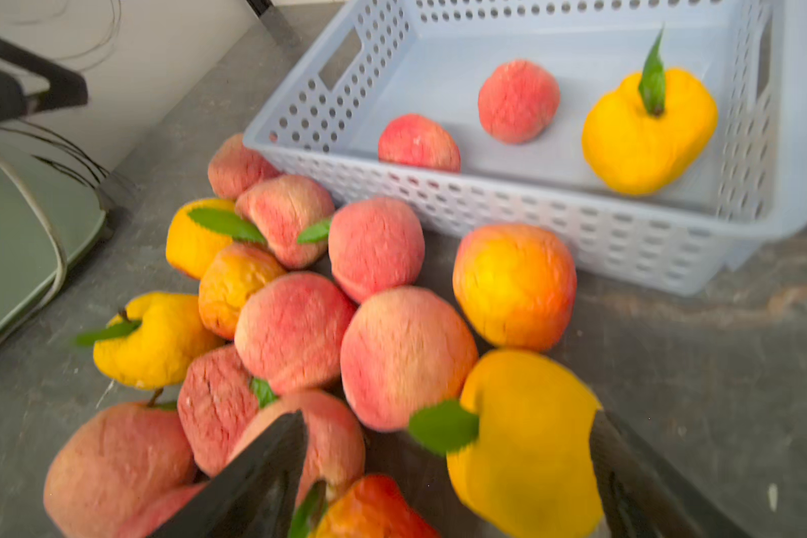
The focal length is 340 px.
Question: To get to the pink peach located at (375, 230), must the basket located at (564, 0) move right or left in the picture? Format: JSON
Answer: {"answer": "left"}

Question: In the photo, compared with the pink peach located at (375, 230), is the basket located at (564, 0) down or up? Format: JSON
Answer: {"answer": "up"}

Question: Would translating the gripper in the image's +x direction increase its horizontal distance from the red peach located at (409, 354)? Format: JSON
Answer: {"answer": true}

